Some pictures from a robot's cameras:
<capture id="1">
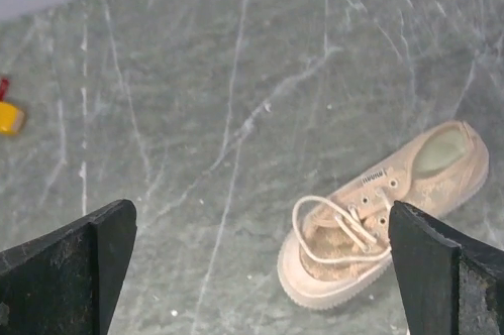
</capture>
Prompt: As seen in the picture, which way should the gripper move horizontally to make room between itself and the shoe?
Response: left

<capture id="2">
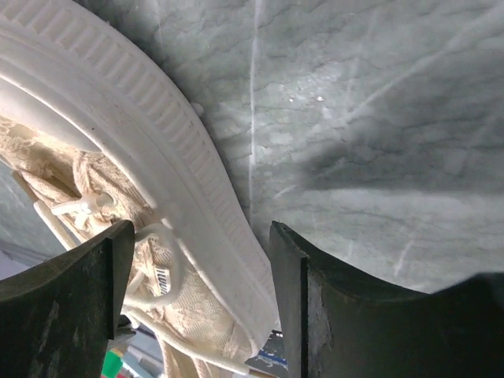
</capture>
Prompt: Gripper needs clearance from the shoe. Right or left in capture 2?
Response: right

